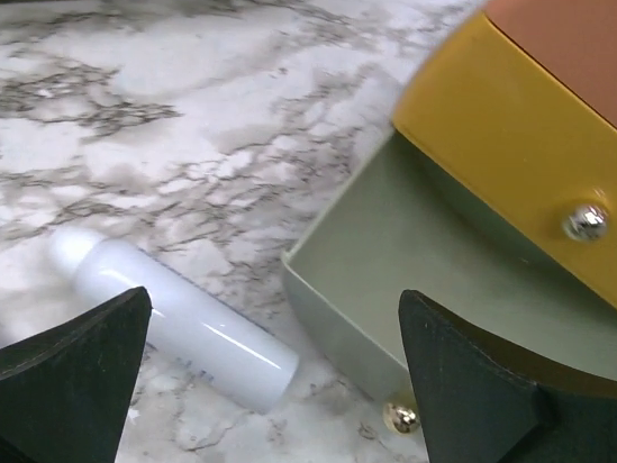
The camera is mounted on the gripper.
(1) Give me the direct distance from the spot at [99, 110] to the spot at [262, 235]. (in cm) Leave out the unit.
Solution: 14.6
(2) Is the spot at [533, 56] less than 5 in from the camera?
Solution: No.
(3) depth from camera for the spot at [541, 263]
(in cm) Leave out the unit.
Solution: 33.8
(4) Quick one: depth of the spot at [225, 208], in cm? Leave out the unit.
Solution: 31.4
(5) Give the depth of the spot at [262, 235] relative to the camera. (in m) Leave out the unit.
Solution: 0.317
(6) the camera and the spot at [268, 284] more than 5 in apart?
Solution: Yes.
